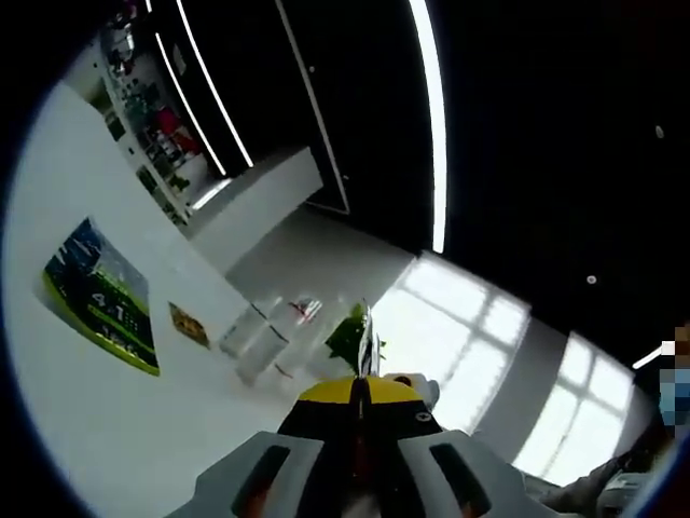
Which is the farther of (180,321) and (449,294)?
(449,294)

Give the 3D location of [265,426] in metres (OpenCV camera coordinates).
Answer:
(-0.094, 0.160, 0.184)

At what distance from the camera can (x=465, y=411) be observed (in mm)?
1791

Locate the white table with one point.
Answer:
(98, 421)

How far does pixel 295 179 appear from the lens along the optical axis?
2767mm

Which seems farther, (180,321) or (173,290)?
(173,290)

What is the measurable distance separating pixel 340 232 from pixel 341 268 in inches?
27.23

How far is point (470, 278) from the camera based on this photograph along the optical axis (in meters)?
2.664

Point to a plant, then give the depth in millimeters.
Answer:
[349,338], 968 millimeters

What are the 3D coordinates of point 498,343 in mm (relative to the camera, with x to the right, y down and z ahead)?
(1606, 801, 2128)

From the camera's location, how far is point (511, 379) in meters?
1.853

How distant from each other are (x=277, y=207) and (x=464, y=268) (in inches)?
100.27

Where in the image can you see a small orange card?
[188,325]

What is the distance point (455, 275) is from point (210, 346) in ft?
9.433

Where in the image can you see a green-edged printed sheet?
(99, 298)

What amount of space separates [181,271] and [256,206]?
2416mm

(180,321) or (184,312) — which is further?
(184,312)

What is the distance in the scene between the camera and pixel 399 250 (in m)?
3.034

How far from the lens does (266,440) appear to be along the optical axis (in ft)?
0.174

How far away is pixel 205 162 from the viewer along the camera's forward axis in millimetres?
3720

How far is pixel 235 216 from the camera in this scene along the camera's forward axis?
2.353 m
